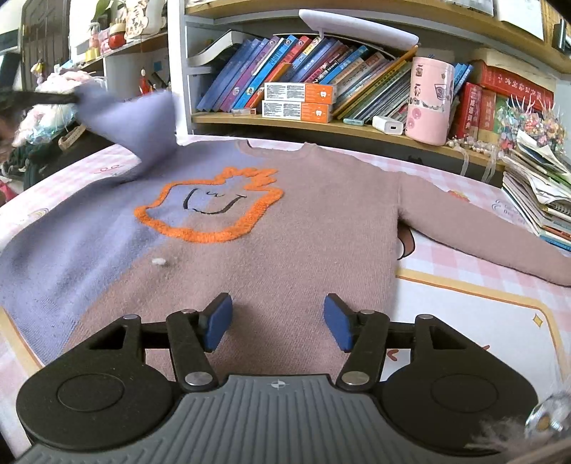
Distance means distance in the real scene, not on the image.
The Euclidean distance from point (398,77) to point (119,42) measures 32.4 in.
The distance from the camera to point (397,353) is 5.5 in.
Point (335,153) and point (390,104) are 8.4 in apart.
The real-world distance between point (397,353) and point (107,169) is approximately 21.1 in.
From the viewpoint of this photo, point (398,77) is 17.0 in away.
